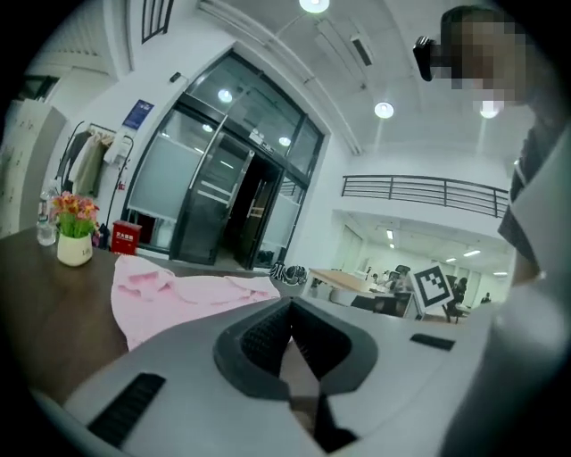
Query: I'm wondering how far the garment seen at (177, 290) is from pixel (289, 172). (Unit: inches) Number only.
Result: 128.7
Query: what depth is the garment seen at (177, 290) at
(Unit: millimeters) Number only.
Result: 312
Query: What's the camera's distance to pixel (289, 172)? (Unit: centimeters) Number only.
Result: 314.9
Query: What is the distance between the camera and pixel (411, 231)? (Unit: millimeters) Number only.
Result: 3421
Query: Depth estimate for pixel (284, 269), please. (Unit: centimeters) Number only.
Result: 307.1
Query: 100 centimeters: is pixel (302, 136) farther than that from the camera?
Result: yes
